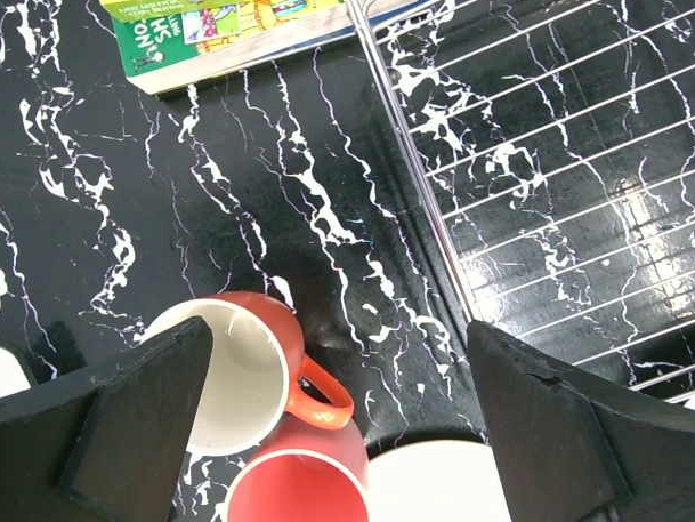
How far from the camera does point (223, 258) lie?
32.8 centimetres

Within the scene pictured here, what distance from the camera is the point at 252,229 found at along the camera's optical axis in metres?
0.33

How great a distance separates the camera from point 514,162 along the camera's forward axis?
1.015ft

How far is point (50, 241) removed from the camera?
337 mm

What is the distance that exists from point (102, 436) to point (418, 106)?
0.29m

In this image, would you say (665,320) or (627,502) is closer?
(627,502)

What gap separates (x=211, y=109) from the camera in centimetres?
32.4

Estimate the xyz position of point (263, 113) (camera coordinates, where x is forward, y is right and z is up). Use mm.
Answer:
(321, -61, 106)

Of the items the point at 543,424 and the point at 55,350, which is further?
the point at 55,350

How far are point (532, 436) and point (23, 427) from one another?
9.6 centimetres

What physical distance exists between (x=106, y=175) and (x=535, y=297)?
326 millimetres

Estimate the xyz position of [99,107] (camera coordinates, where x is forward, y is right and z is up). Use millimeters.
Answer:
(331, -185, 114)

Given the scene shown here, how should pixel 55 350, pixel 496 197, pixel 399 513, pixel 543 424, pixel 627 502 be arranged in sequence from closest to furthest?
pixel 627 502 → pixel 543 424 → pixel 496 197 → pixel 399 513 → pixel 55 350

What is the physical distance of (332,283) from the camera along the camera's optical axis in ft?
1.06

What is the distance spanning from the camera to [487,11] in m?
0.31

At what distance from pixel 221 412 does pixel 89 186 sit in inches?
7.99

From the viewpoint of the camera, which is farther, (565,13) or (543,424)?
(565,13)

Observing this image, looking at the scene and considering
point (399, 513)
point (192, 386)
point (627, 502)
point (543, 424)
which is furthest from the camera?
point (399, 513)

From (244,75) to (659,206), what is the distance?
0.30 metres

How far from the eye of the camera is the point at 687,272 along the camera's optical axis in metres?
0.30

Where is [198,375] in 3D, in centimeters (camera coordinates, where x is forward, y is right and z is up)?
(13.5, -4.6, -3.5)

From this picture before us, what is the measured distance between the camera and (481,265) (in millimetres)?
314

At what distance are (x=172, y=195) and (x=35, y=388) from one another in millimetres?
265
